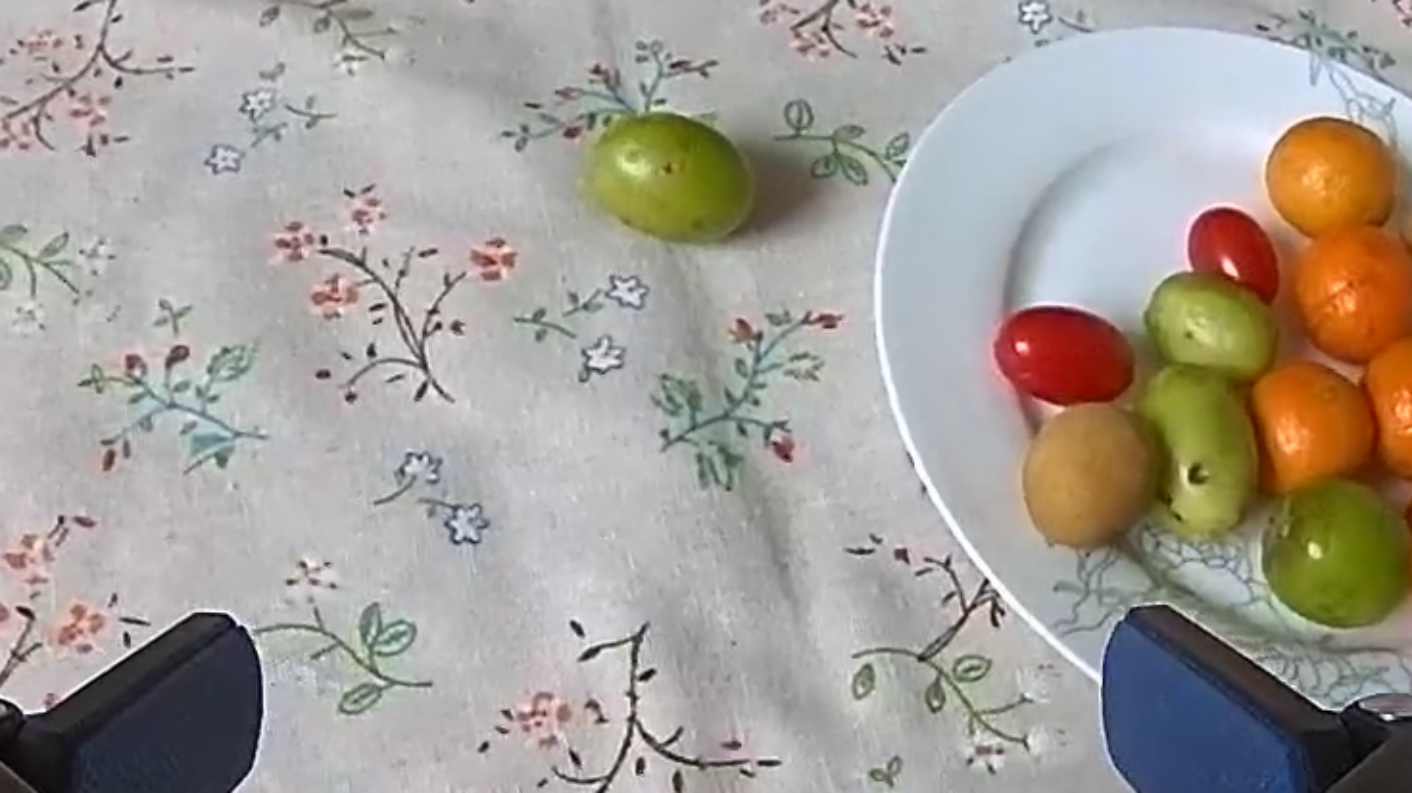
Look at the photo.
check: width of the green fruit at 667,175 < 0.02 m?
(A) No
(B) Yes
(A)
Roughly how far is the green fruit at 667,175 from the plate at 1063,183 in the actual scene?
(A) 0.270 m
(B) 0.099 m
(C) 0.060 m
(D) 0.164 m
(B)
